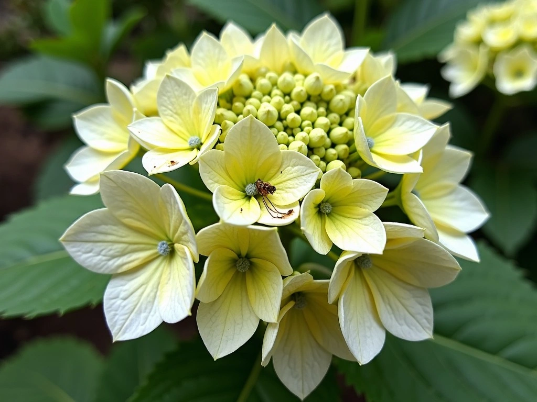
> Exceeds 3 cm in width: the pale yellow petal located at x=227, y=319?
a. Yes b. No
b
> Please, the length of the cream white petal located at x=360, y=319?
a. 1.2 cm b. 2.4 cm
b
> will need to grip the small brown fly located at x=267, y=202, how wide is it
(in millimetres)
5 mm
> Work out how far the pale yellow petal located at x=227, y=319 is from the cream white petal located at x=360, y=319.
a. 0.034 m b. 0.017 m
a
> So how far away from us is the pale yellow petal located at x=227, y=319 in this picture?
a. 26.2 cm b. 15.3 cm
b
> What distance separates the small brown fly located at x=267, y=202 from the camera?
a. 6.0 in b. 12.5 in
a
